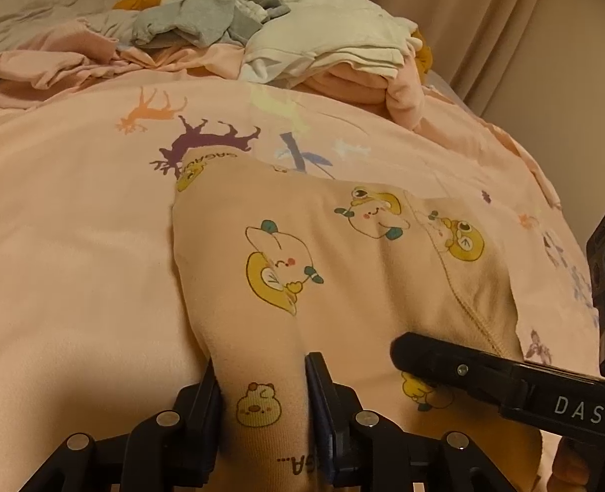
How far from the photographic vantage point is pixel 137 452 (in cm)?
5.2

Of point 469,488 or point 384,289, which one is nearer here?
point 469,488

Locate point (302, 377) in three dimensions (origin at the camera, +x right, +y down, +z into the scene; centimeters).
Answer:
(0.1, 4.2, 9.3)

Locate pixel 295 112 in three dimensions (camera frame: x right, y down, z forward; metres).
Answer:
(-0.005, -0.162, 0.346)

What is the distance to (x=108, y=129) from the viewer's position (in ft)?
0.714

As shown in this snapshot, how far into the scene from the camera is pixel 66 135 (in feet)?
0.626

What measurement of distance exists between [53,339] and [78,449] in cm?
6.9

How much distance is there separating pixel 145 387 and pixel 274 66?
1.345 feet

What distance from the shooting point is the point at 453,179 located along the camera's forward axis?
0.408 m

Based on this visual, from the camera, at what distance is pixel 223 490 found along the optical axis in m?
0.071

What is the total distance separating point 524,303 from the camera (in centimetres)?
26.0

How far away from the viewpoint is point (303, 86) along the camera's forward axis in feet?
1.355

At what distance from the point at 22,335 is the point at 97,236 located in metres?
0.069

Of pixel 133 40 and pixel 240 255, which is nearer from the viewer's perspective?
pixel 240 255

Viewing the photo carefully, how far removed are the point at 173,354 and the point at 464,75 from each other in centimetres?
169.5

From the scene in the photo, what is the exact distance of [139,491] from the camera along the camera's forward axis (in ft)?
0.134

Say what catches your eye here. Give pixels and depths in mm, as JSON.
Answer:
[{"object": "pink quilt", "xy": [18, 241], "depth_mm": 116}, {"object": "small peach garment", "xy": [316, 251], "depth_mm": 143}]

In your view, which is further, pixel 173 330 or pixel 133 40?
pixel 133 40
